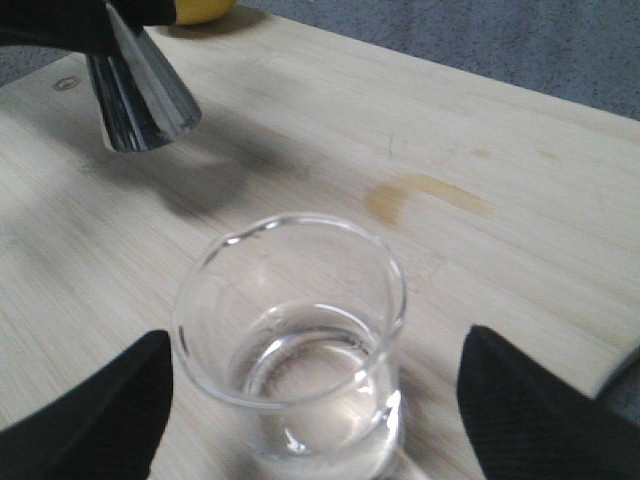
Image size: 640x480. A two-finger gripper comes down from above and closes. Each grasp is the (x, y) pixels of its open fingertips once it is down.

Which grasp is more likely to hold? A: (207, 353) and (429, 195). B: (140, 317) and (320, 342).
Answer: B

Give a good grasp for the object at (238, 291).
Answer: [[199, 261], [333, 314]]

